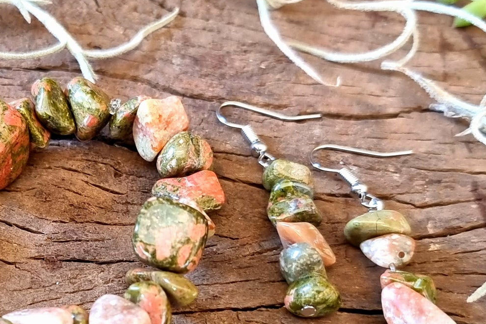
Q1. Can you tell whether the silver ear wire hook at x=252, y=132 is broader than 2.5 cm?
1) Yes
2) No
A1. 2) No

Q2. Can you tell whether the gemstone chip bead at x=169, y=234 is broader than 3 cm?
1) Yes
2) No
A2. 2) No

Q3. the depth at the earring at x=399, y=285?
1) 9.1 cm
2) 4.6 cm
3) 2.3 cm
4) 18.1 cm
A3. 4) 18.1 cm

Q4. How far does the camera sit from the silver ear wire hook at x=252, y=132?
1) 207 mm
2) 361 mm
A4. 1) 207 mm

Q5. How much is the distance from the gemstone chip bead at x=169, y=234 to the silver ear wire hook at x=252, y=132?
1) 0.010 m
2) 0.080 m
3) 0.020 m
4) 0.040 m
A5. 4) 0.040 m

